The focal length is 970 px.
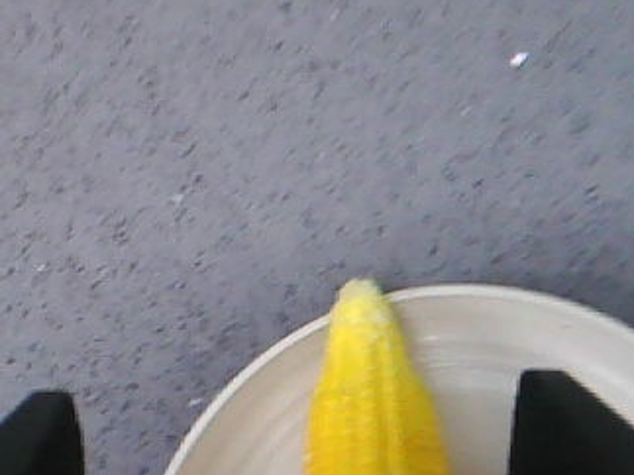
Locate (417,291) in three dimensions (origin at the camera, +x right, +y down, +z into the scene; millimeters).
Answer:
(31, 17, 300)

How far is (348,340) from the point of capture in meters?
0.29

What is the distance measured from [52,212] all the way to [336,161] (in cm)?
10.9

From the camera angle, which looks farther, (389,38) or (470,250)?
(389,38)

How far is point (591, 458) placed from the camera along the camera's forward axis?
0.10 meters

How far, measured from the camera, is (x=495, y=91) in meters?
0.35

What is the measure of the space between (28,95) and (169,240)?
3.57 inches

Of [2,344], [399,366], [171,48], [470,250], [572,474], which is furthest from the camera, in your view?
[171,48]

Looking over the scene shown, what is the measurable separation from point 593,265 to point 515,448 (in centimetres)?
20.9

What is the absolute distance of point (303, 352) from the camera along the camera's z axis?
30.2 cm

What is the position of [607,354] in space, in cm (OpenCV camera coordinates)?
(8.5, 3.4, 29.1)

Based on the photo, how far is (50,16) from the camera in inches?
15.59

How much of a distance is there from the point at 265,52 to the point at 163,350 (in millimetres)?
121

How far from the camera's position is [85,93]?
1.249 ft

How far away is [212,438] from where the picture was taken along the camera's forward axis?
299 mm

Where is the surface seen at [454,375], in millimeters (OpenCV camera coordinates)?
(42, 43, 304)

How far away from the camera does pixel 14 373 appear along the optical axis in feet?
1.14

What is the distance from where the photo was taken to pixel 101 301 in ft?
1.15

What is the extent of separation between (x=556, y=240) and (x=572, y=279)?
1.4 centimetres

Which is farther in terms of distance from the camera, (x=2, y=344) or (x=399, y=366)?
(x=2, y=344)

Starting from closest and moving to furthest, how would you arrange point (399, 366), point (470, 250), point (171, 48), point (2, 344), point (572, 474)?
1. point (572, 474)
2. point (399, 366)
3. point (470, 250)
4. point (2, 344)
5. point (171, 48)

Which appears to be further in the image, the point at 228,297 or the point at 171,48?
the point at 171,48

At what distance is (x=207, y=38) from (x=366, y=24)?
0.206 ft
